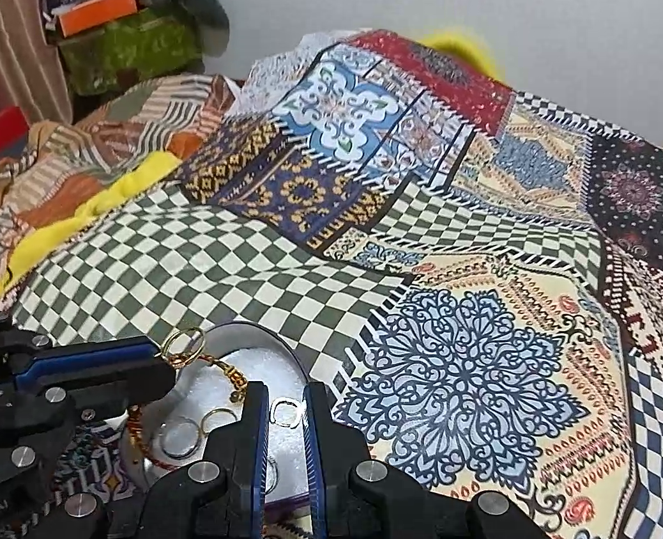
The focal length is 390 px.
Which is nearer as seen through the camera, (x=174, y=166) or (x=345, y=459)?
(x=345, y=459)

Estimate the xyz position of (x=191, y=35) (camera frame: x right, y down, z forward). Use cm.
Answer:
(-53.9, -98.2, 135.1)

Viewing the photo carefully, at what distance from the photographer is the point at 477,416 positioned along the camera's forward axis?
0.594ft

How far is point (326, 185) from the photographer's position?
37.9 cm

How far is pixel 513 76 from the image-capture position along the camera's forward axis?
3.428 ft

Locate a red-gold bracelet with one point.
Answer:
(138, 438)

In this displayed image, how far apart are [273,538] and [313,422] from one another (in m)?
0.097

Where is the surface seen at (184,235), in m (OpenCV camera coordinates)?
(-0.109, -0.026, 0.280)

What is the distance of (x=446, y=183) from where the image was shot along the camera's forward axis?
0.404 metres

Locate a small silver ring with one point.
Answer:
(287, 409)

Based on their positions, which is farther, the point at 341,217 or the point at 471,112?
the point at 471,112

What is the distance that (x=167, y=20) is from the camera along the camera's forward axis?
3.969 ft

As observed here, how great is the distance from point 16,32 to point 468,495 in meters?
1.920

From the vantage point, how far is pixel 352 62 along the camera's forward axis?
450mm

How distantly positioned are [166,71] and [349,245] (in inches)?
56.40

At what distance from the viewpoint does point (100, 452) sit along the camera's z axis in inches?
7.00

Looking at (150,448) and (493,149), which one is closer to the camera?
(150,448)

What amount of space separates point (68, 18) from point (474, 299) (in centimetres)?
149.3

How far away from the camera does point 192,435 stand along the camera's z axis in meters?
0.166

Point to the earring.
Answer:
(181, 345)
